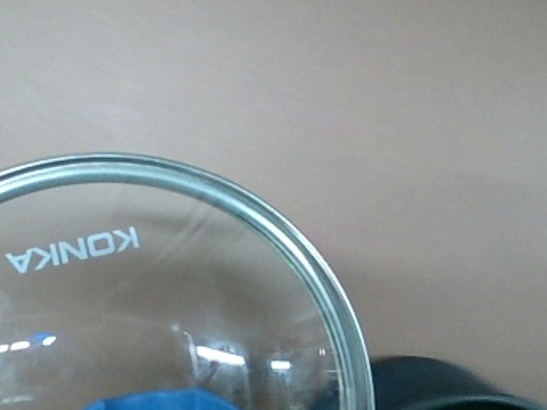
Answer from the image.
Q: Range to point <32, 34>? Give it in m. No need to be exact.
A: 0.34
Q: Please tell me the depth of point <62, 29> as seen from the camera. Give it in m. No need to be exact.
A: 0.34
Q: I wonder if point <320, 340> is further away from the camera than point <487, 280>.
A: Nope.
